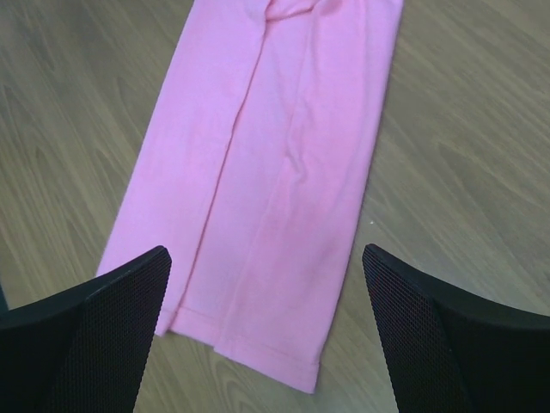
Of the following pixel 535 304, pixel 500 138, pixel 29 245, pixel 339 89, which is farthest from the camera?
pixel 29 245

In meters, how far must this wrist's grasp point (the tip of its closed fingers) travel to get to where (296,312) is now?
0.17

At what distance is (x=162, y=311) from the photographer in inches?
13.00

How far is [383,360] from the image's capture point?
279 millimetres

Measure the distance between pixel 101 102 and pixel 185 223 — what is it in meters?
0.19

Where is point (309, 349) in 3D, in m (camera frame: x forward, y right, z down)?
(0.293, 0.029, 0.122)

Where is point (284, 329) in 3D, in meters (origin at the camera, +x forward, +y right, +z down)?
(0.302, 0.007, 0.107)

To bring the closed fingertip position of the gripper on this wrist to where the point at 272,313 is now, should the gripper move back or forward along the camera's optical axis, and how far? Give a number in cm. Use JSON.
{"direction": "forward", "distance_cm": 15.8}

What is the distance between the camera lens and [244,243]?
327mm

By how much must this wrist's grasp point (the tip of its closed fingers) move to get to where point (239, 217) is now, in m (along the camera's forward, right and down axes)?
(0.184, -0.031, -0.011)

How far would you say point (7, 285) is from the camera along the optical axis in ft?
1.25

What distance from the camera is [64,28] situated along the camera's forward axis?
0.44m

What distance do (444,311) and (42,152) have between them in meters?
0.47

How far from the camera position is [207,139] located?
1.178 feet

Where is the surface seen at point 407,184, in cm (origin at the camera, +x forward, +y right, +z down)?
(30.4, 11.7, -2.2)

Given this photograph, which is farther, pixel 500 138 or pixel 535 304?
pixel 500 138

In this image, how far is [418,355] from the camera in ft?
0.30

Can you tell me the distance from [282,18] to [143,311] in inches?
13.86

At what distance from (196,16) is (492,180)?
1.183ft

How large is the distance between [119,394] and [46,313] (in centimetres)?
4.2

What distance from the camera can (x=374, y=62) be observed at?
0.33 metres

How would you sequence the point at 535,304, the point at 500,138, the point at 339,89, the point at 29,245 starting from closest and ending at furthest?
the point at 535,304 < the point at 500,138 < the point at 339,89 < the point at 29,245

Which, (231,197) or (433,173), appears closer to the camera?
(433,173)

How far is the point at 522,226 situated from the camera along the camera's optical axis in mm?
276

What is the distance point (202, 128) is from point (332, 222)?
171mm

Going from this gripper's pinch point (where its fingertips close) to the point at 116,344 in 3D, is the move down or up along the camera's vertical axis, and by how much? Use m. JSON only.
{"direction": "down", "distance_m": 0.022}

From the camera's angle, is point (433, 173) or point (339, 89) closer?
point (433, 173)
